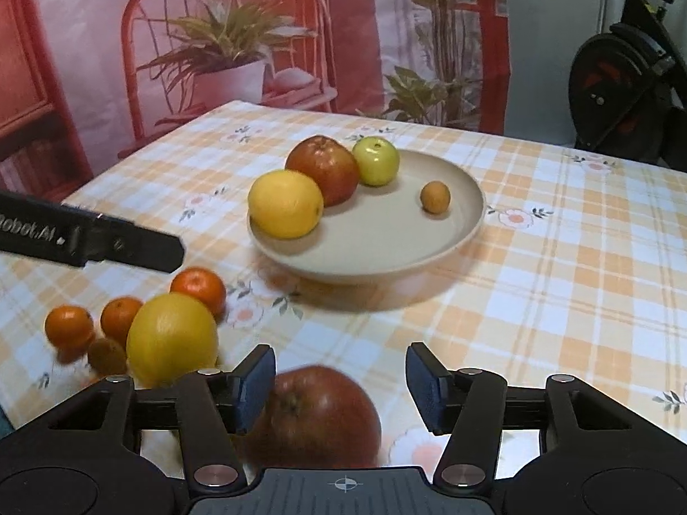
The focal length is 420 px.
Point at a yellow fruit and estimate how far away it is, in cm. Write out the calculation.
Location: (286, 204)
Edge pixels: (248, 204), (323, 204)
Apparent span = 323 - 248 = 75 px
Physical span ≈ 6.0 cm
Distance from the camera = focal length × physical span / apparent span = 420 × 6.0 / 75 = 33.6 cm
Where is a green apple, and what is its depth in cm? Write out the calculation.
Location: (377, 159)
Edge pixels: (370, 136), (385, 184)
Apparent span = √((385 - 370)² + (184 - 136)²) = 50 px
Physical span ≈ 4.9 cm
Distance from the camera = focal length × physical span / apparent span = 420 × 4.9 / 50 = 41.2 cm
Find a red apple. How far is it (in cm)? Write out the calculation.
Location: (320, 159)
Edge pixels: (300, 142), (352, 193)
Apparent span = √((352 - 300)² + (193 - 142)²) = 73 px
Physical span ≈ 6.5 cm
Distance from the camera = focal length × physical span / apparent span = 420 × 6.5 / 73 = 37.4 cm
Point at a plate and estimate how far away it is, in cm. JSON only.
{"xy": [377, 237], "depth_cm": 33.8}
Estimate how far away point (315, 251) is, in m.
0.332
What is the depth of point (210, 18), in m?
0.662
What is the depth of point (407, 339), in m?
0.256
